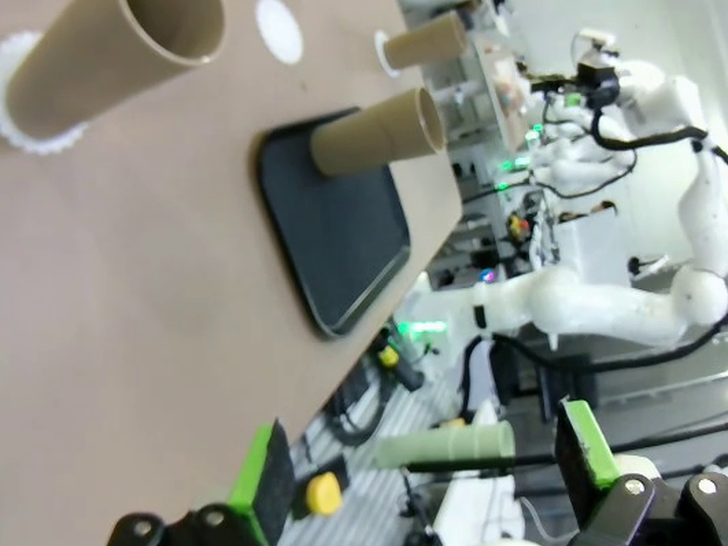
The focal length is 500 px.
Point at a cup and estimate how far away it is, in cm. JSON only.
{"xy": [402, 126], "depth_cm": 56.2}
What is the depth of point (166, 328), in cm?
37.4
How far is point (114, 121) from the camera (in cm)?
36.0
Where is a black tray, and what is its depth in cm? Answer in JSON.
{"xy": [342, 225], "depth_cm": 66.0}
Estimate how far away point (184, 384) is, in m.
0.377
